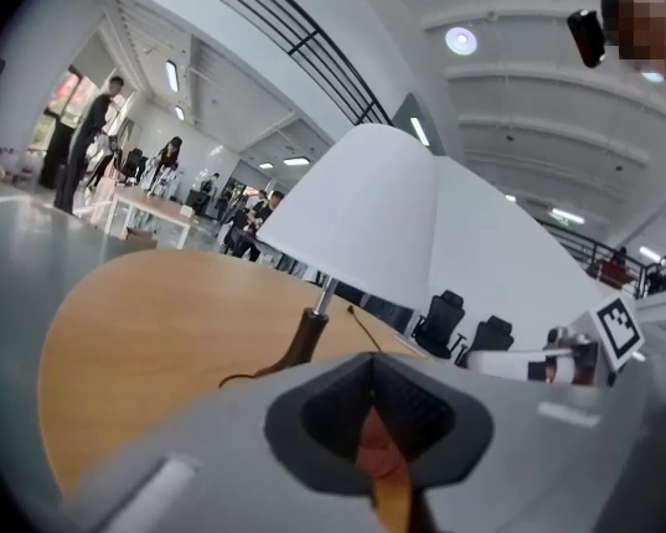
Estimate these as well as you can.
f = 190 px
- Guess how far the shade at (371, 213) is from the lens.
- 139 mm
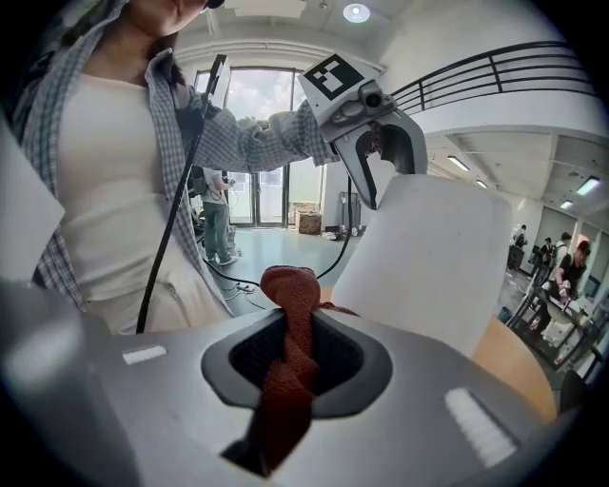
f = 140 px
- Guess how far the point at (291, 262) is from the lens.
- 2193 mm
